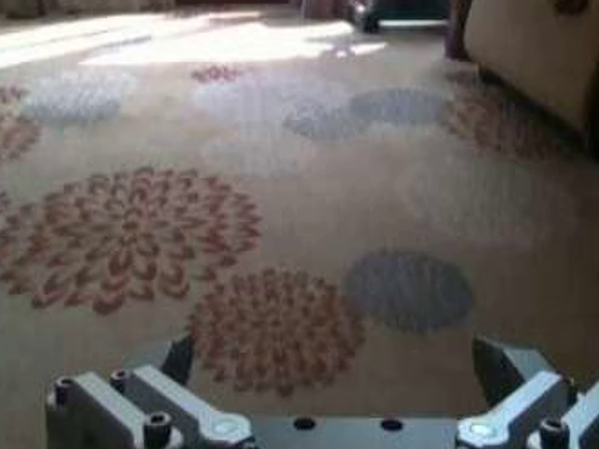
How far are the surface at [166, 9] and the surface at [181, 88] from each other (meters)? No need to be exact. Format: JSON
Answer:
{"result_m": 1.6}
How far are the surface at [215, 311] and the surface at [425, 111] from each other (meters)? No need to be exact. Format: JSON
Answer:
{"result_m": 1.2}
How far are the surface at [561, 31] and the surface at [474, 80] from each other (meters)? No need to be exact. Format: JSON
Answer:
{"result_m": 0.6}
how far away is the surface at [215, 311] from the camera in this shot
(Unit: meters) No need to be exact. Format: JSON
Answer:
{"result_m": 1.1}
